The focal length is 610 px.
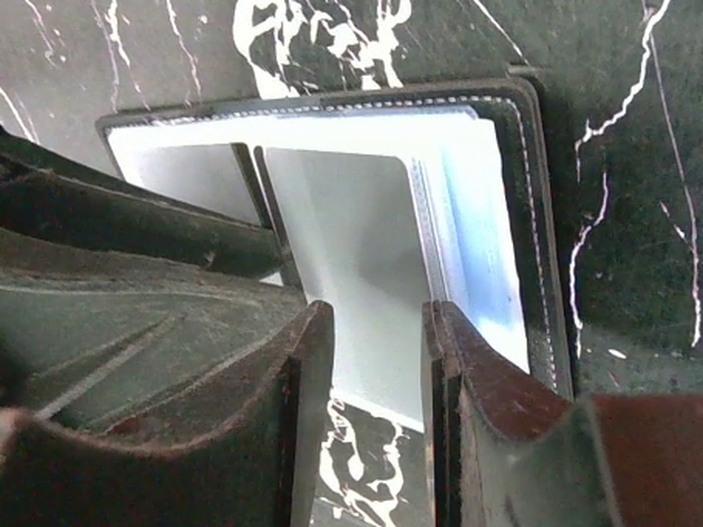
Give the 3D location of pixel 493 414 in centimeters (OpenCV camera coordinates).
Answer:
(1.8, 1.9, 7.7)

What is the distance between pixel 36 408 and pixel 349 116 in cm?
9.9

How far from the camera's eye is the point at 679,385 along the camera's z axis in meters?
0.14

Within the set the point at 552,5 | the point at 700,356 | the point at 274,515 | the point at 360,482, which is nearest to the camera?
the point at 274,515

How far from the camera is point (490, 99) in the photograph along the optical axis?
131 millimetres

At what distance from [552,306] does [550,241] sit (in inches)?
0.72

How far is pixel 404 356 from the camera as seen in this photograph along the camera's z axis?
182 mm

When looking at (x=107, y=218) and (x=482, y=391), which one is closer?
(x=482, y=391)

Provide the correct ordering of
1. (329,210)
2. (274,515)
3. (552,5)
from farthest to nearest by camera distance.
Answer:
1. (329,210)
2. (552,5)
3. (274,515)

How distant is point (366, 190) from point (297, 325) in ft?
0.14

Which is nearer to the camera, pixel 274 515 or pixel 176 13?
pixel 274 515

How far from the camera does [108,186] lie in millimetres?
168

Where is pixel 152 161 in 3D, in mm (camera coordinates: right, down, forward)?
(-67, -35, 211)

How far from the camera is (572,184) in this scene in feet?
0.44

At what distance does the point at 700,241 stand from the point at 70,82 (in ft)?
0.68

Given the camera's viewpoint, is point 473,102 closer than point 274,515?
No

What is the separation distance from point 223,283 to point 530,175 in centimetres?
8.1

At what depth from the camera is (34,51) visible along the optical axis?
22.2 centimetres

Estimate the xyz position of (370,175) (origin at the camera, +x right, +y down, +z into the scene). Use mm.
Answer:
(5, -22, 153)

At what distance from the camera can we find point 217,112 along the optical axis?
184 mm

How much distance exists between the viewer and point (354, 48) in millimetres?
148

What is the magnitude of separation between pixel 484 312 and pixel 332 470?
5.35 inches

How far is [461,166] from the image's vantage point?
0.451 ft
